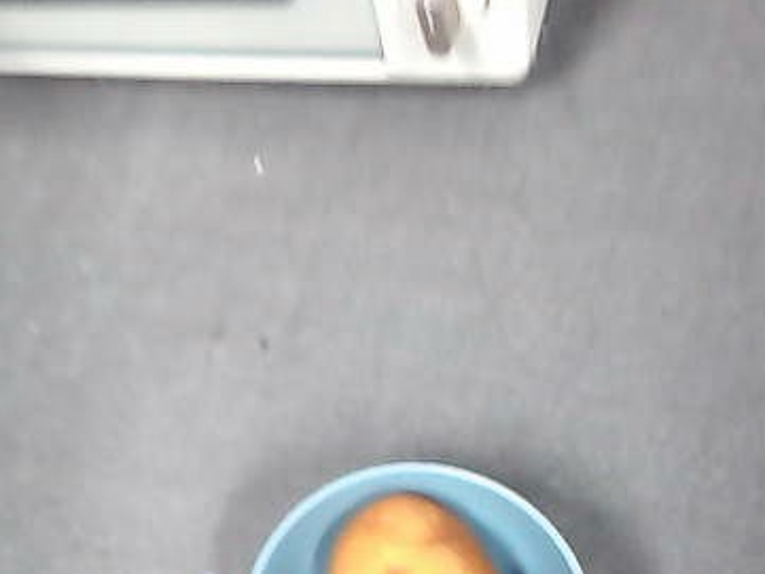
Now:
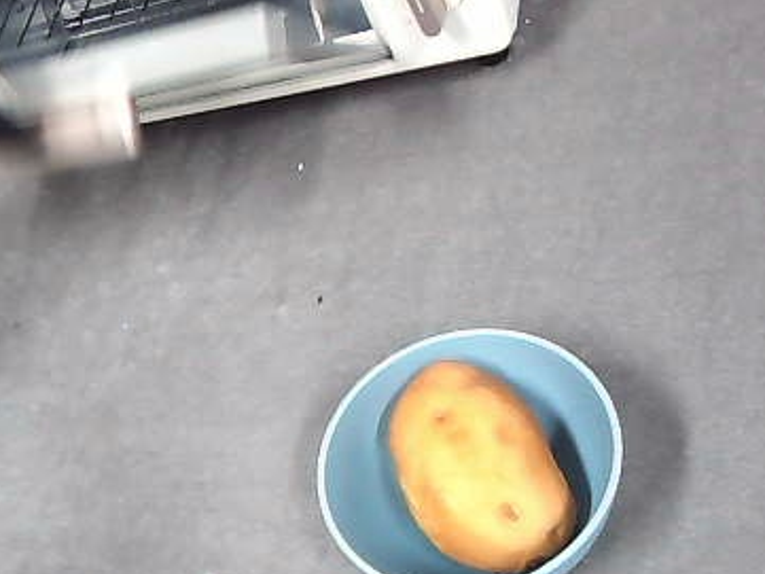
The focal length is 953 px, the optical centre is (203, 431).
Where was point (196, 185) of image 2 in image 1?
[133, 162]
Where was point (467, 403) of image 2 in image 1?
[426, 566]
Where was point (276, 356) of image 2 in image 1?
[206, 407]
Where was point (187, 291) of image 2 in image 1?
[110, 300]
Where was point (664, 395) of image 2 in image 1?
[637, 552]
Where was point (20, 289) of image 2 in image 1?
out of view
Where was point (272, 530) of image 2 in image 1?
out of view
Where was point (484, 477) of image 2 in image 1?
out of view
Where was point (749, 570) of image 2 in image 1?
out of view
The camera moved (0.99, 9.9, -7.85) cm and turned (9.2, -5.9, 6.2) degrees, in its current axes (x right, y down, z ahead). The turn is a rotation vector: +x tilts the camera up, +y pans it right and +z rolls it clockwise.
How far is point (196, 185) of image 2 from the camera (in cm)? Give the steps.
Match in image 1: (133, 162)
Lens distortion: small
With the camera's turn undone = (133, 162) rotated by (-9.2, 5.9, -6.2) degrees = (212, 325)
Parallax in y = 325 − 185 = 140 px
Pixels from centre = 325 − 431 = -106 px
Depth = (focal length × move down − pixels from centre × move ahead) ÷ parallax = (953 × 9.9 − (-106) × (-7.85)) ÷ 140 = (9434.7 − 832.1) ÷ 140 = 8602.6 ÷ 140 = 61.4 cm
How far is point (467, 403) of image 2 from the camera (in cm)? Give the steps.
Match in image 1: (426, 566)
Lens distortion: small
With the camera's turn undone = (426, 566) rotated by (-9.2, 5.9, -6.2) degrees = (565, 701)
Parallax in y = 701 − 403 = 298 px
Pixels from centre = 701 − 431 = 270 px
Depth = (focal length × move down − pixels from centre × move ahead) ÷ parallax = (953 × 9.9 − 270 × (-7.85)) ÷ 298 = (9434.7 − (-2119.5)) ÷ 298 = 11554.2 ÷ 298 = 38.8 cm
